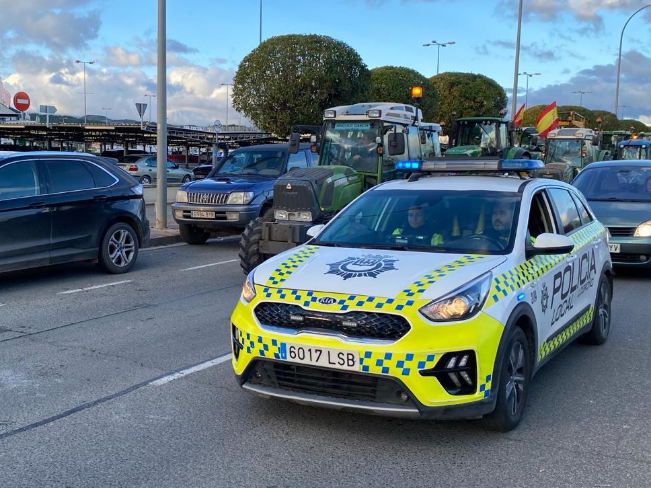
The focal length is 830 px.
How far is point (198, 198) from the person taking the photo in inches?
570

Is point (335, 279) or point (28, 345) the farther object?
point (28, 345)

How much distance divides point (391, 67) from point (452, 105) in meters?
10.6

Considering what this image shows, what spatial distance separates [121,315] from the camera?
28.8ft

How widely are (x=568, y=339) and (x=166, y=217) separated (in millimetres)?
12344

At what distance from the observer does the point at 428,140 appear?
1590 cm

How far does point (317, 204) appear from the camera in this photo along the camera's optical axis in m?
10.6

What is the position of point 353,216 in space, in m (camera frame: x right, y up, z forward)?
(0.22, 0.22, 6.57)

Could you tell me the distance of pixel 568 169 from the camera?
87.3 feet

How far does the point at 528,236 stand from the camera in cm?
608

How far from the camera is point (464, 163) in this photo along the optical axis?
24.9 ft

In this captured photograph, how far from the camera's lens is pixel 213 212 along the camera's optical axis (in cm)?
1431

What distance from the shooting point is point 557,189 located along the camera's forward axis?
7.26 meters

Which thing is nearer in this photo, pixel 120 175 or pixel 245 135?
pixel 120 175

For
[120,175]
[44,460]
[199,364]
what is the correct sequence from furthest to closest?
[120,175] > [199,364] > [44,460]

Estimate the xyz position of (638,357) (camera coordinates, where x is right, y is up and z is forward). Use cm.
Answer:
(274, -100, 757)

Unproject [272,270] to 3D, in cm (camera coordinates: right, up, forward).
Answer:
(-35, -18, 544)

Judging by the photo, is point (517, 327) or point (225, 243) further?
point (225, 243)

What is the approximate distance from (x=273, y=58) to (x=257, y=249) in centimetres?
3244

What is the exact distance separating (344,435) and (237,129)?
5549 cm

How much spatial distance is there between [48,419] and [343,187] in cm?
667

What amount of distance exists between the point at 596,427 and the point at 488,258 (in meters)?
1.32

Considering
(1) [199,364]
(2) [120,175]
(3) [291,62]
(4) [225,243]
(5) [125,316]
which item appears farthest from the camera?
(3) [291,62]
